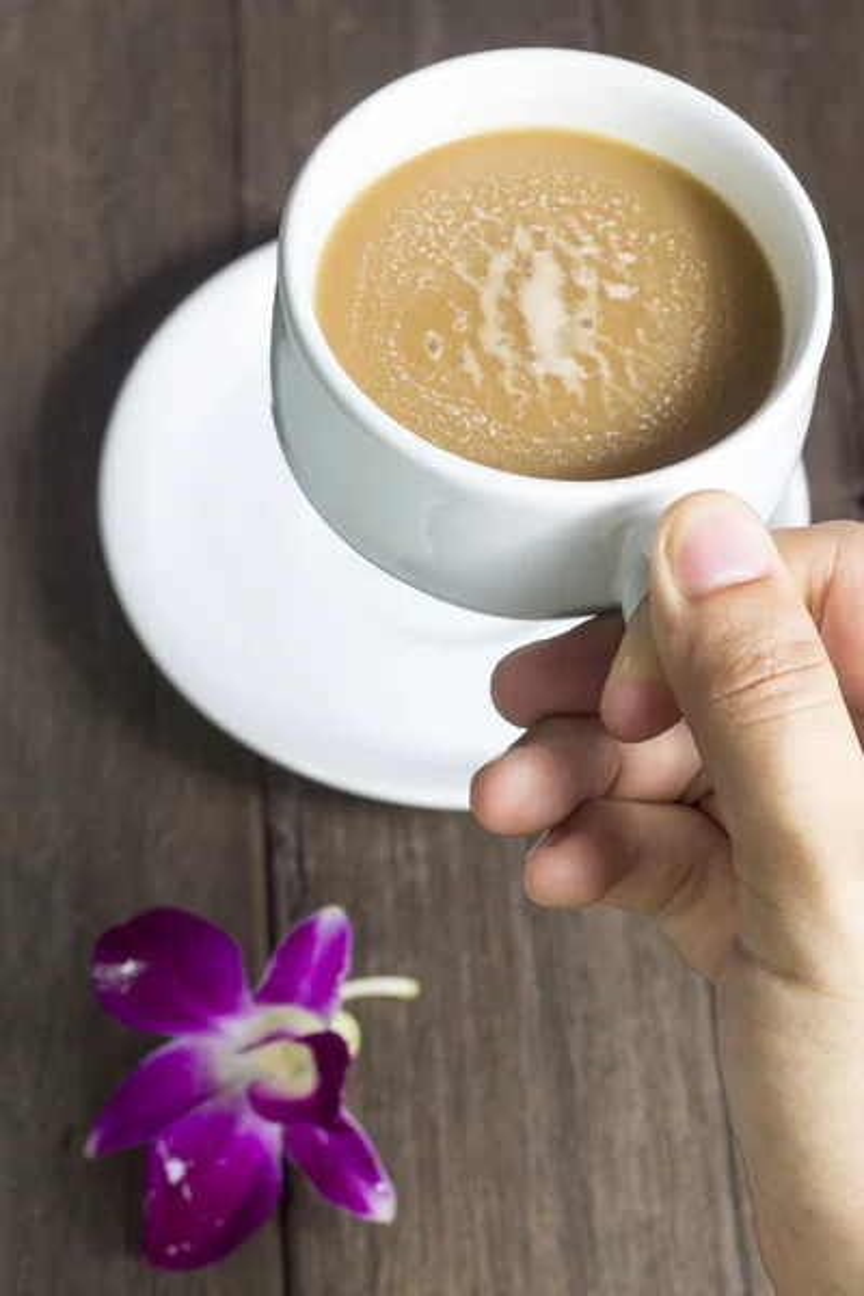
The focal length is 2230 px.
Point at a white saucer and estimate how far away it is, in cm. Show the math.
Position in the image: (288, 575)
Endpoints: (132, 374), (456, 808)
Size in the image = sqrt((456 - 132)^2 + (808 - 374)^2) = 542 px
Physical size ≈ 10.8 cm
Distance from the camera = focal length * physical size / size in the image = 2230 * 10.8 / 542 = 44.4 cm
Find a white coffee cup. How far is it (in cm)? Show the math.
Position in the image: (476, 500)
Endpoints: (424, 590), (653, 72)
Size in the image = sqrt((653 - 424)^2 + (590 - 72)^2) = 566 px
Physical size ≈ 9.5 cm
Distance from the camera = focal length * physical size / size in the image = 2230 * 9.5 / 566 = 37.4 cm
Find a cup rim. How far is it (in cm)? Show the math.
Position in the image: (502, 478)
Endpoints: (286, 314), (830, 292)
Size in the image = sqrt((830 - 286)^2 + (314 - 292)^2) = 544 px
Physical size ≈ 8.8 cm
Distance from the camera = focal length * physical size / size in the image = 2230 * 8.8 / 544 = 36.1 cm
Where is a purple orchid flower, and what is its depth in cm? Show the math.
Position in the image: (234, 1081)
Endpoints: (225, 934), (247, 1236)
Size in the image = sqrt((247 - 225)^2 + (1236 - 934)^2) = 303 px
Physical size ≈ 5.7 cm
Distance from the camera = focal length * physical size / size in the image = 2230 * 5.7 / 303 = 42.0 cm
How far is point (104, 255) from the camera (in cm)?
48.6
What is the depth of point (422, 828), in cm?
44.3
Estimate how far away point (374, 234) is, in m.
0.394
